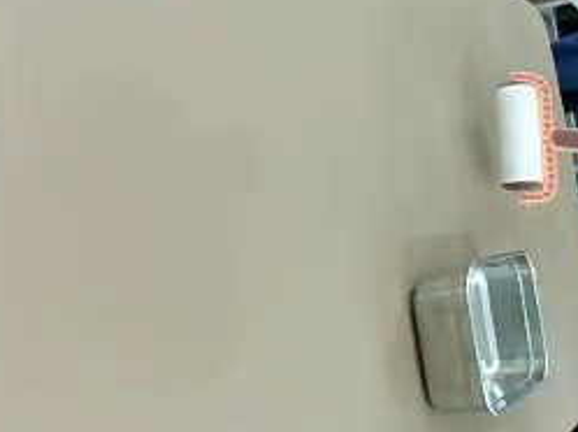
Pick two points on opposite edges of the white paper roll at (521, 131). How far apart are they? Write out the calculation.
Physical size ≈ 10.5 cm
Edge pixels: (521, 84), (521, 189)
Apparent size = 189 - 84 = 105 px
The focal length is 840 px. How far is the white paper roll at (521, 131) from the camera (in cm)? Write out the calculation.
Depth = focal length × physical size / apparent size = 840 × 10.5 / 105 = 84.0 cm
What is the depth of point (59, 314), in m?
0.358
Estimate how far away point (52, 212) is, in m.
0.362
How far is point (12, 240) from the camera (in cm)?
34.1
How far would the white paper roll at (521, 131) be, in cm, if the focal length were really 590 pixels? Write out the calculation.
Depth = focal length × physical size / apparent size = 590 × 10.5 / 105 = 59.0 cm
